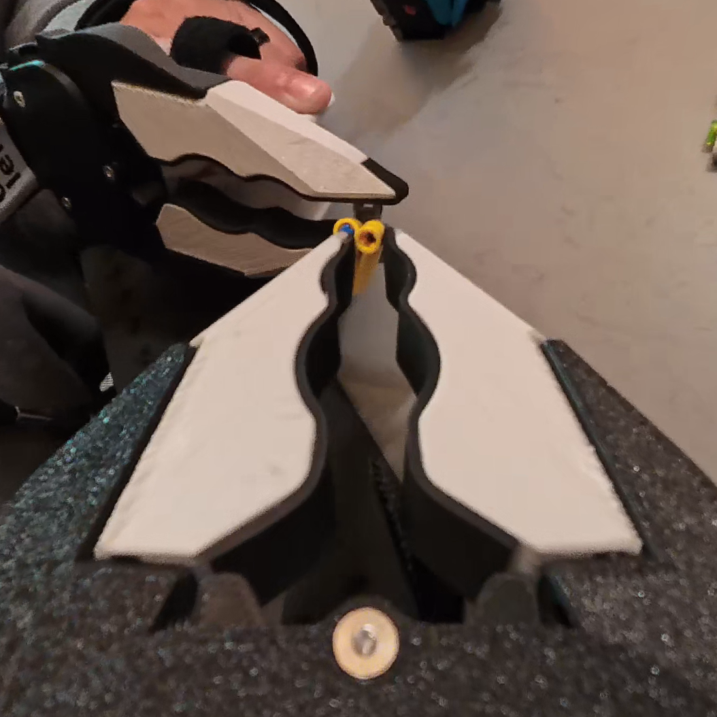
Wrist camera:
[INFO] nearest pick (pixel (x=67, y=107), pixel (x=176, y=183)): Pixel (x=67, y=107)
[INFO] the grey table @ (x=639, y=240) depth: 8 inches
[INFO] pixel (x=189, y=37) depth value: 7 inches
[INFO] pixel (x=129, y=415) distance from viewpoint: 3 inches
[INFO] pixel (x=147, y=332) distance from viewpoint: 11 inches
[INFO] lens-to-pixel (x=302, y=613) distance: 8 inches
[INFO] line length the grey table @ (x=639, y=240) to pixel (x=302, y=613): 7 inches
